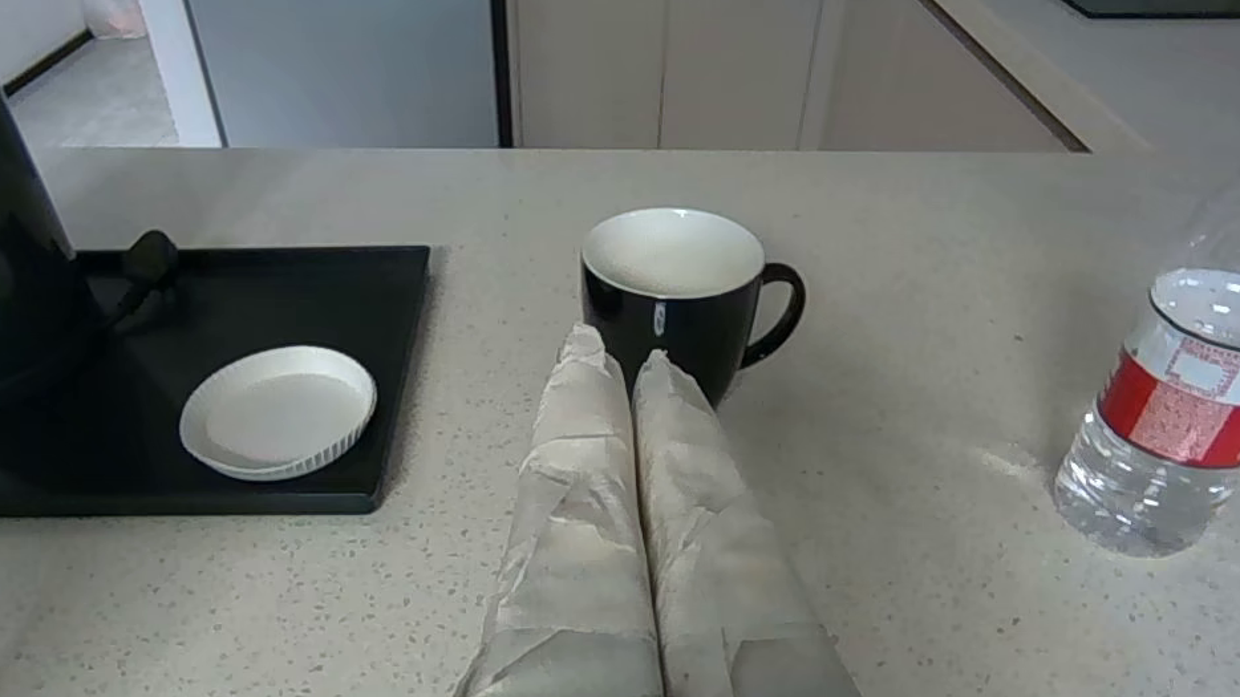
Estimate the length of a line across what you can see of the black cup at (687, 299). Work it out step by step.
Actual span: about 10.5 cm
Edges: (614, 217), (745, 365)
Span in the image = sqrt((745 - 614)^2 + (365 - 217)^2) = 198 px
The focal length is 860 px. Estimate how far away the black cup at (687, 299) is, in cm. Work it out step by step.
Depth = focal length * actual span / span in the image = 860 * 10.5 / 198 = 45.6 cm
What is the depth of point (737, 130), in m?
1.759
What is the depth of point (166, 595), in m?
0.386
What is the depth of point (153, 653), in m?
0.364
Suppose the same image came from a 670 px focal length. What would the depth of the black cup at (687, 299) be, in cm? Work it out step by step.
Depth = focal length * actual span / span in the image = 670 * 10.5 / 198 = 35.5 cm
